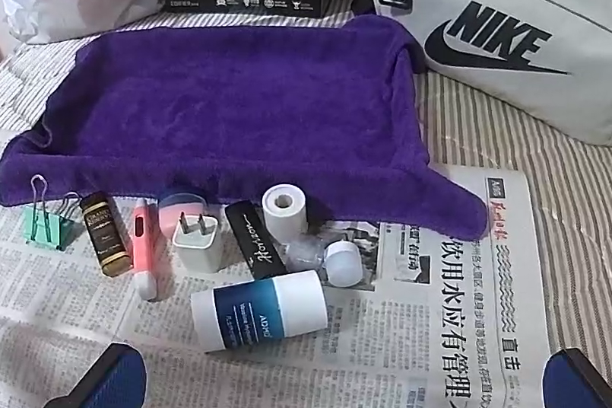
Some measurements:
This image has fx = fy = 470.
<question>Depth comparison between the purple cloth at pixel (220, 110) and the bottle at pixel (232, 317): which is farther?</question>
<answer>purple cloth</answer>
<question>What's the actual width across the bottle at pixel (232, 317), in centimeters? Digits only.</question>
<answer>3.4</answer>
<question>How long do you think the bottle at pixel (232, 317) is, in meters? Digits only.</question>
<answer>0.074</answer>
